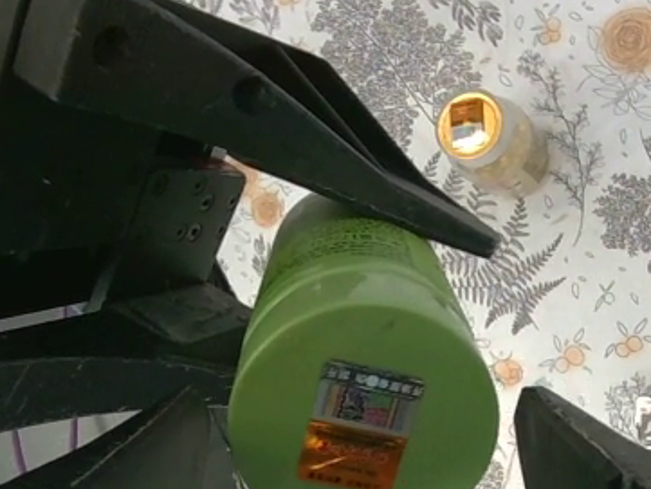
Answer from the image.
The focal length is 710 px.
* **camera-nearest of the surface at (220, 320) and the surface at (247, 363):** The surface at (247, 363)
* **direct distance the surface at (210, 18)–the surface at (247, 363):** 3.4 in
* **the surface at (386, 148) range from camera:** 8.1 in
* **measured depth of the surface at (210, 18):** 6.6 in
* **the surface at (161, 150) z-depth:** 7.4 in
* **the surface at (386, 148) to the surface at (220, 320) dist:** 2.7 in
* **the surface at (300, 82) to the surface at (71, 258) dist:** 2.9 in
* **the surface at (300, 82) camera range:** 7.5 in
